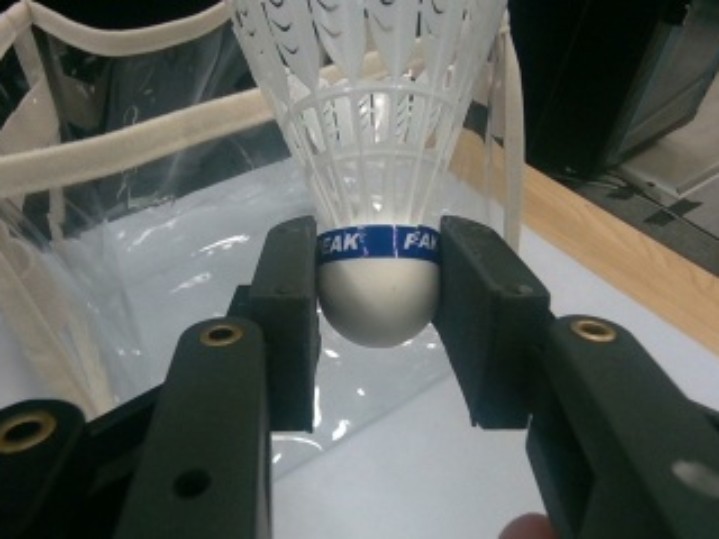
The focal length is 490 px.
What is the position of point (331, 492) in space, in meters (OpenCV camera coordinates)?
(-0.016, 0.125, 0.271)

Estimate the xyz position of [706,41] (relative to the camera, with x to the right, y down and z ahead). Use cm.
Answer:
(104.8, -69.0, 150.2)

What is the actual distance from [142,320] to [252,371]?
32.5 centimetres

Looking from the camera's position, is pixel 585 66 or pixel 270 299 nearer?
pixel 270 299

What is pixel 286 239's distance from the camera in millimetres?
100

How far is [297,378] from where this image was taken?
80 millimetres

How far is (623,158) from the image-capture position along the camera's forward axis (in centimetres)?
161.9

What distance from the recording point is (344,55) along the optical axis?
9.3 cm

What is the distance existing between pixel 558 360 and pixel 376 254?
4.0 cm

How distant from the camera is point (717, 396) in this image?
12.46 inches

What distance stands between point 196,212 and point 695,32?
63.01 inches

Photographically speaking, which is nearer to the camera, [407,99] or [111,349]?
[407,99]

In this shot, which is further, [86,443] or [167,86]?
[167,86]

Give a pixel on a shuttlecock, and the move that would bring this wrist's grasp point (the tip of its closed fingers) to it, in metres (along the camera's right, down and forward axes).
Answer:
[378,169], offset (-0.001, -0.027, -0.012)

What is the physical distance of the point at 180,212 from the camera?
0.410 metres

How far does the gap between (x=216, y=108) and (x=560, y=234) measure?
383mm

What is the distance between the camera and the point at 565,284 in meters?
0.382

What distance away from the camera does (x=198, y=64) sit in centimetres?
26.7
